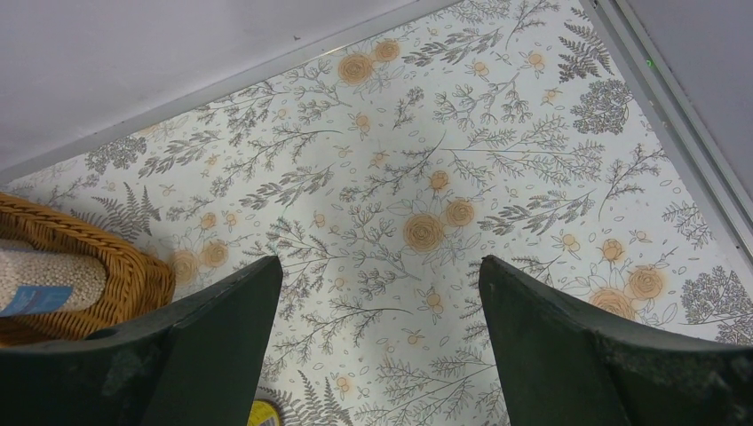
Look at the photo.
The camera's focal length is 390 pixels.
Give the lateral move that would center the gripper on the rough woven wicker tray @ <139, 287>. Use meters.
Left 0.220 meters.
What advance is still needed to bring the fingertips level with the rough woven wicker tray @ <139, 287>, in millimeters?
Approx. 92 millimeters.
